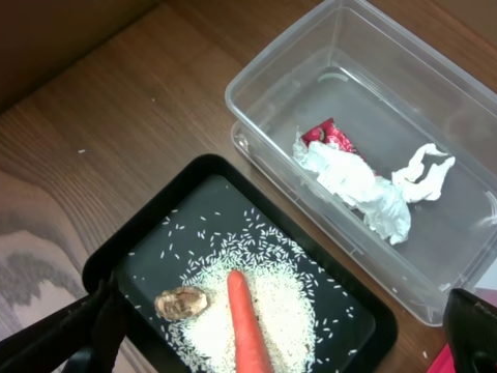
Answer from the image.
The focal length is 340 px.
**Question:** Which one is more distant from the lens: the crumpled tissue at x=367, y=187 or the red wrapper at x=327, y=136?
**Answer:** the red wrapper

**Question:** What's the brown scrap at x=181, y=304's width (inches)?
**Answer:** 1.2 in

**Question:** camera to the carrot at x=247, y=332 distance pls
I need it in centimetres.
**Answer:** 32.4 cm

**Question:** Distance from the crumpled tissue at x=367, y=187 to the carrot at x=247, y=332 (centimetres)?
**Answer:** 18.3 cm

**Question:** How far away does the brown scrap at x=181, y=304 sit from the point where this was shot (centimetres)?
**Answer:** 32.4 cm

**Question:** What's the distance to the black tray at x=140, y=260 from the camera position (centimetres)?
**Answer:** 36.7 cm

